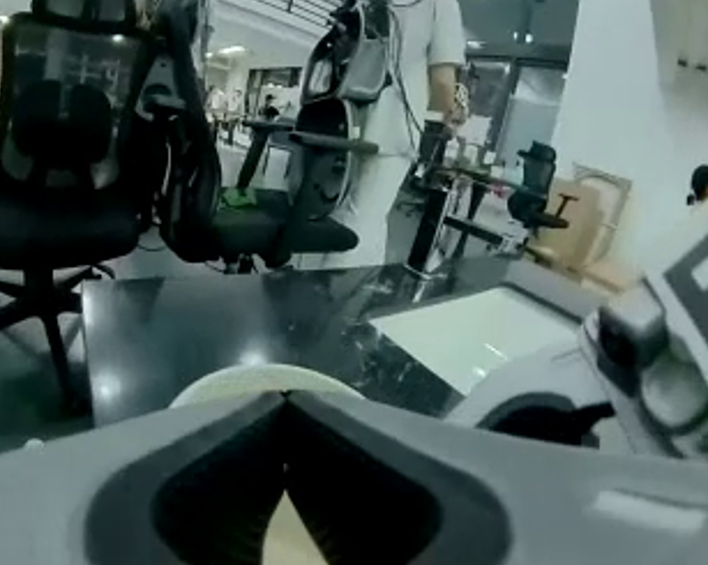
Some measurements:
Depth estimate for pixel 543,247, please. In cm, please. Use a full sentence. Pixel 543,247 has a depth from the camera of 395.5 centimetres.
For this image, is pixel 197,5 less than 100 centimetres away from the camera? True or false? True
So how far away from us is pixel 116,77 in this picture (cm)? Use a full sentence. Pixel 116,77 appears at a camera distance of 81.7 centimetres.
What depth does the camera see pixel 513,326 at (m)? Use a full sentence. Pixel 513,326 lies at roughly 0.530 metres from the camera.
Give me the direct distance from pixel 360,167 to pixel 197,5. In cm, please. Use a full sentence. The actual distance between pixel 360,167 and pixel 197,5 is close to 64.3 centimetres.
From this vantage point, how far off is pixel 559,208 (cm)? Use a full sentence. Measured from the camera, pixel 559,208 is 365.9 centimetres away.
